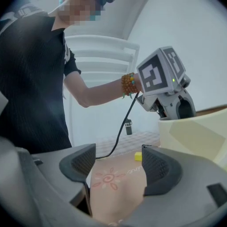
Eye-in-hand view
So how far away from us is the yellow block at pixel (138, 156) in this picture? Estimated at 26.6 centimeters.
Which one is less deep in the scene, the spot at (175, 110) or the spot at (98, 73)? Closer: the spot at (175, 110)
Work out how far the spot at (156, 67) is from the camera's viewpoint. The camera is 9.3 centimeters from the spot at (156, 67).
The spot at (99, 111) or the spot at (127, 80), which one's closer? The spot at (127, 80) is closer.
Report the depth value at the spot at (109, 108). It's about 102.2 centimeters away.
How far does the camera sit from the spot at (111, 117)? Roughly 101.0 centimeters.
